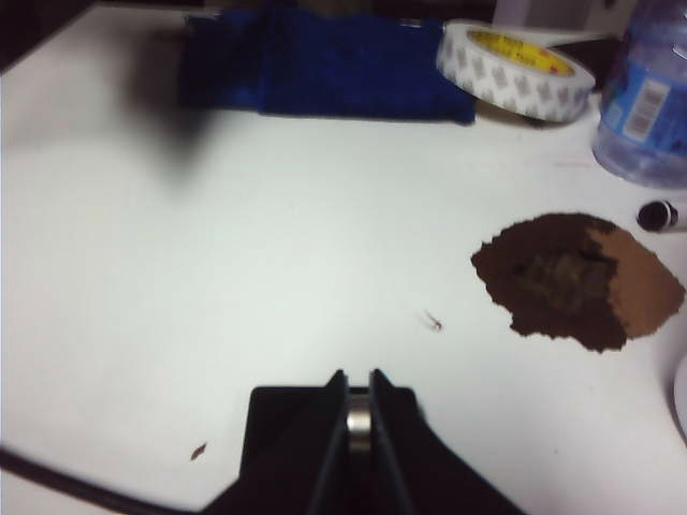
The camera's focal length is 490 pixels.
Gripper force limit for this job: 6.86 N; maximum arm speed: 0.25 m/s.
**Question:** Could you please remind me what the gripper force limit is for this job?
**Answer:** The gripper force limit is 6.86 N.

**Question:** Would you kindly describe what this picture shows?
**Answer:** A gripper reaches over a white table that holds a patch of brown material, a patterned roll of tape, a dark blue cloth-like item and part of a clear plastic bottle.

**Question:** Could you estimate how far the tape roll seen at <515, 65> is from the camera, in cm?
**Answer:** 31.9

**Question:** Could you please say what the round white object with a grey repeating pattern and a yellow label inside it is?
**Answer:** A roll of tape.

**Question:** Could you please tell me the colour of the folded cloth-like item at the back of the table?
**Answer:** It is dark blue.

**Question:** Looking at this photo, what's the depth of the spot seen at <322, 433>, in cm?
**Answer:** 8.0

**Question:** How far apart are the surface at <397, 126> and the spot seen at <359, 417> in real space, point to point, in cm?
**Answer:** 25.5

